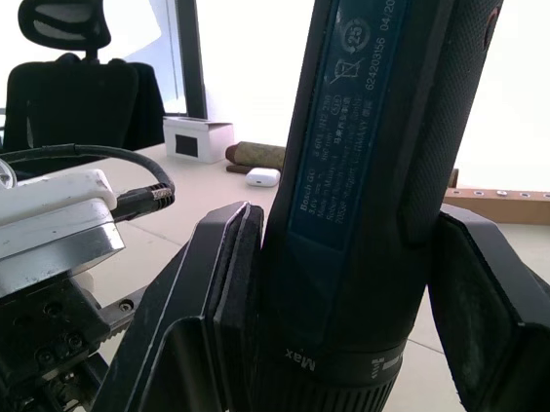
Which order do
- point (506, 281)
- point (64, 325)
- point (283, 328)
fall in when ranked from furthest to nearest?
point (64, 325)
point (283, 328)
point (506, 281)

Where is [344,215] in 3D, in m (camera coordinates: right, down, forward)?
(0.013, 0.002, 0.071)

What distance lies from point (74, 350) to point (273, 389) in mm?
75

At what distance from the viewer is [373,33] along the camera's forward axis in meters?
0.063

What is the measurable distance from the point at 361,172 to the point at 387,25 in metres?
0.025

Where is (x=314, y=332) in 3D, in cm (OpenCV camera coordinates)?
(0.8, 2.6, 7.9)

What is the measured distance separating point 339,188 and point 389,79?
0.021 metres

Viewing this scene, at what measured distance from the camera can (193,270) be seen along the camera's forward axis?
6.5 cm

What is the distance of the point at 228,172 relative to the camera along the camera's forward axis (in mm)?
671

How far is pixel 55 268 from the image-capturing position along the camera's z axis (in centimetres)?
10.6

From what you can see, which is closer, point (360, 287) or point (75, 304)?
point (360, 287)

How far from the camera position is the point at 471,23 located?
6.0cm

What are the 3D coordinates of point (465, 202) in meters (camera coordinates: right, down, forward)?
(0.243, -0.005, 0.475)

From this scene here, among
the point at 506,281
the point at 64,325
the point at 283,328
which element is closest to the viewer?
the point at 506,281

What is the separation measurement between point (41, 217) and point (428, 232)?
100 mm

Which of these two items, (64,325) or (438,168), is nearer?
(438,168)

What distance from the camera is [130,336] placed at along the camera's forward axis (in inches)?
2.29

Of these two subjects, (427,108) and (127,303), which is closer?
(427,108)

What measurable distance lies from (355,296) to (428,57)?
0.045 meters

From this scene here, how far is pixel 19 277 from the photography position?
104 mm

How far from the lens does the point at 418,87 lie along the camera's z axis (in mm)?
62

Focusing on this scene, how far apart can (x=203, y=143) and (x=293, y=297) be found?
67.4 centimetres

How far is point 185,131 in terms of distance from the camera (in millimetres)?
732
